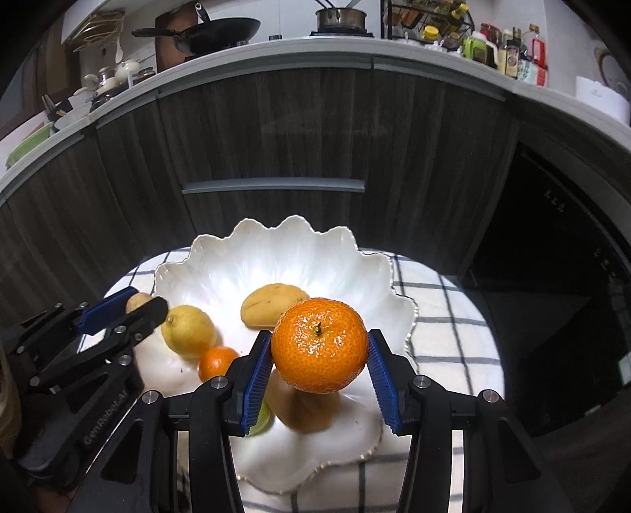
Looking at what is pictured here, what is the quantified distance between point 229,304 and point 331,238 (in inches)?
5.85

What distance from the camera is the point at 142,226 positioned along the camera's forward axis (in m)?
0.82

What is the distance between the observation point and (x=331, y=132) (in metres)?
0.54

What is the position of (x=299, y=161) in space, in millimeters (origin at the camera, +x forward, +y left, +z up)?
(609, 54, 295)

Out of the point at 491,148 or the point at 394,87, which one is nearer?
the point at 394,87

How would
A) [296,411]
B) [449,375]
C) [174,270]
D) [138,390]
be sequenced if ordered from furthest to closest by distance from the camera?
[174,270]
[449,375]
[296,411]
[138,390]

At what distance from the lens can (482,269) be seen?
2.147 feet

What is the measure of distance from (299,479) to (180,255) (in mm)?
373

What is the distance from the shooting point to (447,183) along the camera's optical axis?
1.922 feet

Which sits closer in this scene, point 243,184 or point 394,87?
point 394,87

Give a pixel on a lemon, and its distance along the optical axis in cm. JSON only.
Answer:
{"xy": [189, 330], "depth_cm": 19.9}

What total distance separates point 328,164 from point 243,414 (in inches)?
25.08

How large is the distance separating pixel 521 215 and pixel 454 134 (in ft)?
0.88

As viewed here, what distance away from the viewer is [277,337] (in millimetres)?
107

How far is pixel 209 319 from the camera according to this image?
0.23 metres

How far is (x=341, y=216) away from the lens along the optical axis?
71.8 cm

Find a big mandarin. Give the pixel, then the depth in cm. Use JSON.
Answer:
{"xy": [318, 349], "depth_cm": 9.7}

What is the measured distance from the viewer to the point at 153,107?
46.8cm

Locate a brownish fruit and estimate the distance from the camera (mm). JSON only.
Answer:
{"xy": [305, 410], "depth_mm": 163}

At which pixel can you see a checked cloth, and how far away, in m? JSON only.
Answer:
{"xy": [450, 327], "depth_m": 0.260}

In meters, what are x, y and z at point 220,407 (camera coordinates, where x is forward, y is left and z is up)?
(0.063, 0.031, -0.042)
